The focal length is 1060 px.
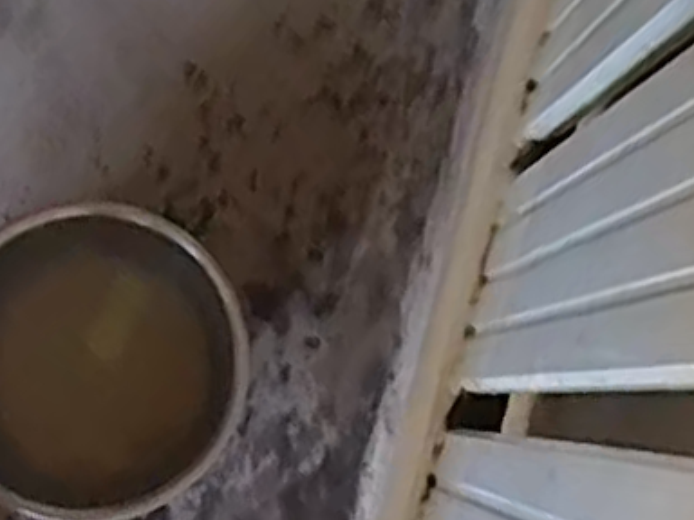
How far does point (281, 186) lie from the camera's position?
1079 millimetres

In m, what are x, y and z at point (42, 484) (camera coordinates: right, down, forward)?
(-0.300, 0.222, 1.025)

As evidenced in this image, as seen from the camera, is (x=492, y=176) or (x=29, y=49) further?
(x=29, y=49)

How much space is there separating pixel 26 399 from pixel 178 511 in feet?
0.607

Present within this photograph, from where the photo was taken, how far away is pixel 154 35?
1086mm

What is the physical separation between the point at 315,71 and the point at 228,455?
1.327ft

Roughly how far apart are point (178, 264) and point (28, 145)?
199 mm

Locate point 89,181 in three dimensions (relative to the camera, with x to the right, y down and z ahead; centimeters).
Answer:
(-25.9, -7.9, 105.3)

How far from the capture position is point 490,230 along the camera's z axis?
0.560 m

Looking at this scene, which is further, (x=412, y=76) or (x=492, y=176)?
(x=412, y=76)

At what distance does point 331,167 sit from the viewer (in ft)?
3.584

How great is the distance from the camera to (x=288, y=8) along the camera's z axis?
3.643 ft

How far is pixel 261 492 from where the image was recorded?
3.378ft

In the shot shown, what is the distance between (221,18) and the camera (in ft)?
3.602

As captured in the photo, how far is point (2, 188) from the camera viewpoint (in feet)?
3.417

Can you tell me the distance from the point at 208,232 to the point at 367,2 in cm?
29.8

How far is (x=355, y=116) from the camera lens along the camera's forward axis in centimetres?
110.5

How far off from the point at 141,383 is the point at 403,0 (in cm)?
48.3

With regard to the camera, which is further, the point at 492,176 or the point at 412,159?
the point at 412,159

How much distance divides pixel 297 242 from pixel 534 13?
524mm

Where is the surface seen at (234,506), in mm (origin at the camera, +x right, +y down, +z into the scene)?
(-110, 241, 1026)
